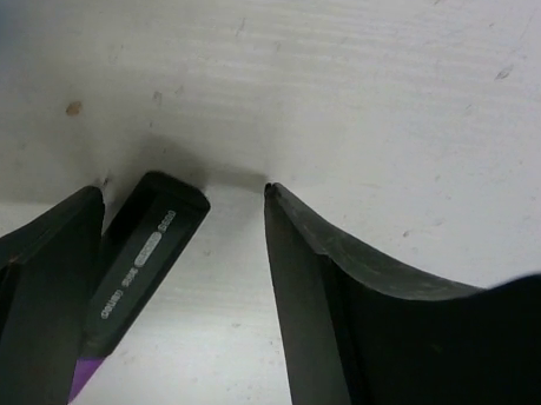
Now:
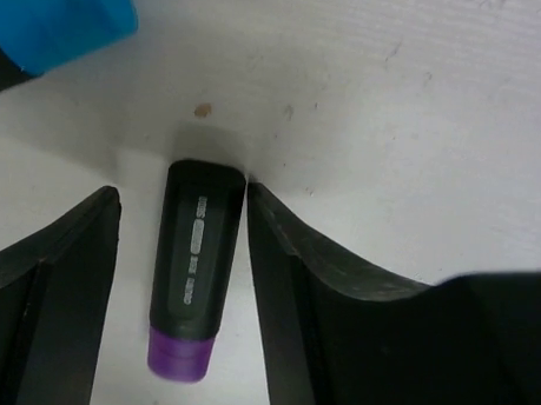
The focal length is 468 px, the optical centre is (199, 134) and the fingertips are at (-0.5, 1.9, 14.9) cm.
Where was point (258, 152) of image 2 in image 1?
[138, 142]
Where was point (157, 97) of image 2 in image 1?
[25, 101]
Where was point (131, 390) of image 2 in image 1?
out of view
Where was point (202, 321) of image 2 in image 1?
[108, 338]
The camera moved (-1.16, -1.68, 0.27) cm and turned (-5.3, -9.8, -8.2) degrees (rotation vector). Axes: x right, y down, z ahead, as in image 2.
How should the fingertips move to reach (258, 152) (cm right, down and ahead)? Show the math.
Match in image 1: (138, 142)
Lens distortion: small
Corrected for the turn = (138, 142) rotated by (5.3, 9.8, 8.2) degrees = (221, 96)
Parallax in y = 96 - 152 = -56 px
Pixels from centre = 96 - 134 = -38 px
Depth = (focal length * move down - pixels from centre * move ahead) / parallax = (468 * (-1.68) - (-38) * 0.27) / (-56) = (-786.24 - (-10.26)) / (-56) = -775.98 / (-56) = 13.9 cm
Right of the camera = (x - centre x) * depth / focal length = (258 - 199) * 13.9 / 468 = 1.8 cm
Down from the camera = (y - centre y) * depth / focal length = (152 - 134) * 13.9 / 468 = 0.5 cm
From the fingertips = (right, down, depth) - fingertips = (1.8, 0.5, 13.9) - (-0.5, 1.9, 14.9) = (2.3, -1.4, -1.0) cm
Would the fingertips close on that exact spot? maybe
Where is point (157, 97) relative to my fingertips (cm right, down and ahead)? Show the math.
Match in image 1: (25, 101)
Lens distortion: small
Corrected for the turn = (25, 101) rotated by (5.3, 9.8, 8.2) degrees = (119, 41)
Parallax in y = 41 - 97 = -56 px
Pixels from centre = 41 - 134 = -93 px
Depth = (focal length * move down - pixels from centre * move ahead) / parallax = (468 * (-1.68) - (-93) * 0.27) / (-56) = (-786.24 - (-25.11)) / (-56) = -761.13 / (-56) = 13.6 cm
Right of the camera = (x - centre x) * depth / focal length = (157 - 199) * 13.6 / 468 = -1.2 cm
Down from the camera = (y - centre y) * depth / focal length = (97 - 134) * 13.6 / 468 = -1.1 cm
From the fingertips = (right, down, depth) - fingertips = (-1.2, -1.1, 13.6) - (-0.5, 1.9, 14.9) = (-0.7, -3.0, -1.3) cm
Would the fingertips close on that exact spot? no
